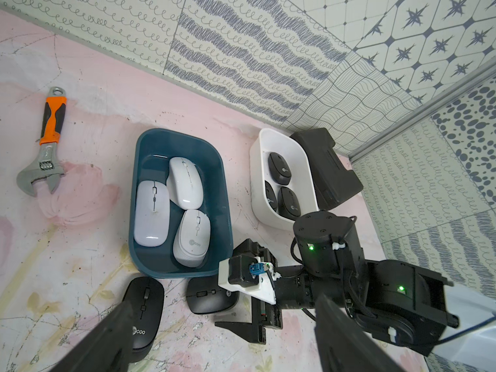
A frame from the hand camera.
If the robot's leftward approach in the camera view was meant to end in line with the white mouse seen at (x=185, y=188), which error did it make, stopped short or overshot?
stopped short
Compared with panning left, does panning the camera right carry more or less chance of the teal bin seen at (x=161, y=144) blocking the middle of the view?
less
